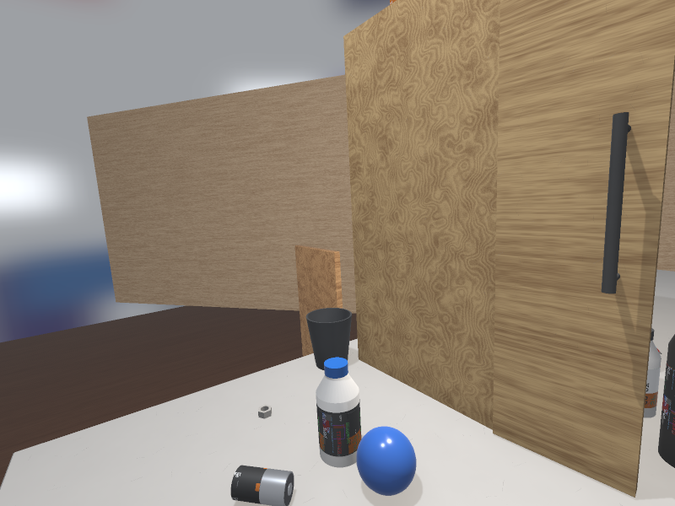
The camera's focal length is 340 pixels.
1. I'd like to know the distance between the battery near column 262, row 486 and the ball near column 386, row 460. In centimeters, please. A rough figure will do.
~13 cm
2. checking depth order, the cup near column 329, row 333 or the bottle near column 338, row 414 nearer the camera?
the bottle
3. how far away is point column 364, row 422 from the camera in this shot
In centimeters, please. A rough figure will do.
~50 cm
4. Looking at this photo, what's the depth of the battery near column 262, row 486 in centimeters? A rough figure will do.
~37 cm
